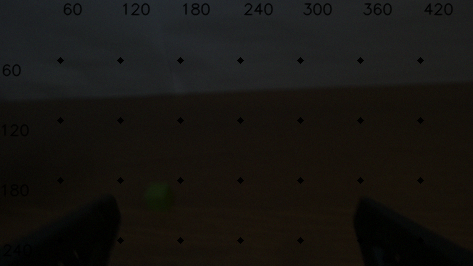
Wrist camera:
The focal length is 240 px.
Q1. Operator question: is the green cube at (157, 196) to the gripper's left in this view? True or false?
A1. true

